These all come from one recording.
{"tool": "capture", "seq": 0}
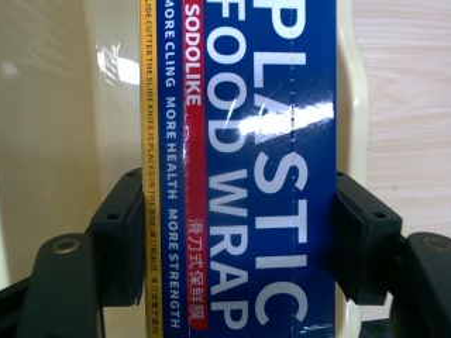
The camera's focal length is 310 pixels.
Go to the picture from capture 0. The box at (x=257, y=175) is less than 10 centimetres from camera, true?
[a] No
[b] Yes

[b]

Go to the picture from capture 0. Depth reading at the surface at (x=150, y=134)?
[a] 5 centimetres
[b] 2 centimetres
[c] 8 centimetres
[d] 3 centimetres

[c]

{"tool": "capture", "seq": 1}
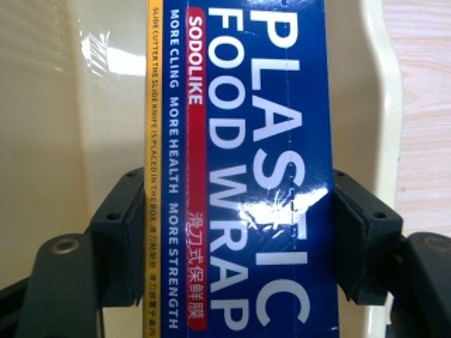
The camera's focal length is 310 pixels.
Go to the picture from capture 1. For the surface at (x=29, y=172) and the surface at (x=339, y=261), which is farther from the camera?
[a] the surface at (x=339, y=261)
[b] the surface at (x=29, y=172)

[b]

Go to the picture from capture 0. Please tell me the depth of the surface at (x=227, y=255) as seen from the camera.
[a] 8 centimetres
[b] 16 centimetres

[a]

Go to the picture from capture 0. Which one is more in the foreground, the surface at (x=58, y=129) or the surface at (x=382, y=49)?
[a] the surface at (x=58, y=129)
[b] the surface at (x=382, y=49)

[a]

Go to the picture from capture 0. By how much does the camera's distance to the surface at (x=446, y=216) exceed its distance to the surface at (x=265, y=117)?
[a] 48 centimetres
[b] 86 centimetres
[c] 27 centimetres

[c]

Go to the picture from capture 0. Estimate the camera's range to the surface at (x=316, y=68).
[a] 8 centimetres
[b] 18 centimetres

[a]

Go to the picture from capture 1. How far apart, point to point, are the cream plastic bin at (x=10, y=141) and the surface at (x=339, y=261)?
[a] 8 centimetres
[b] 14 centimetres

[b]

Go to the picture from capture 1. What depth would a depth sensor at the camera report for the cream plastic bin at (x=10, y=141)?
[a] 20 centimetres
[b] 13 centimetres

[b]

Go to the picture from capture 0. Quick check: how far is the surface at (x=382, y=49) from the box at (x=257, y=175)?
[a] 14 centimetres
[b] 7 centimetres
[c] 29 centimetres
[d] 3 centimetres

[c]

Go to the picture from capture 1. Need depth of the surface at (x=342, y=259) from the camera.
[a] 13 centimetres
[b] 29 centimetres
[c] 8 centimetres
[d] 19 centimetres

[c]

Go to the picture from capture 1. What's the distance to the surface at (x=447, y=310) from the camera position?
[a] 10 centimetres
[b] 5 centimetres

[b]

